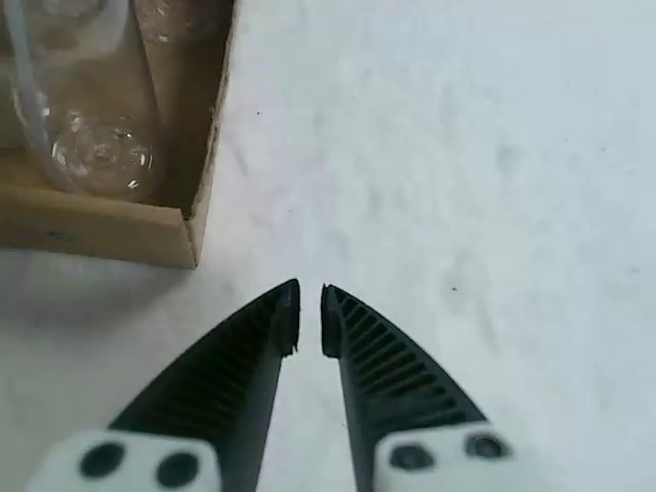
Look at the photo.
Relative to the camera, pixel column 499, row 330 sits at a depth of 21.4cm.
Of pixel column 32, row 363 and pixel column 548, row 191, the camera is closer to pixel column 32, row 363.
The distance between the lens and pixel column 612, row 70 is 29.5cm.
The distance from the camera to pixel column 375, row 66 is 25.0cm.
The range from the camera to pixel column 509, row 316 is 21.8cm.
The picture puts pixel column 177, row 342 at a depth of 18.3cm.
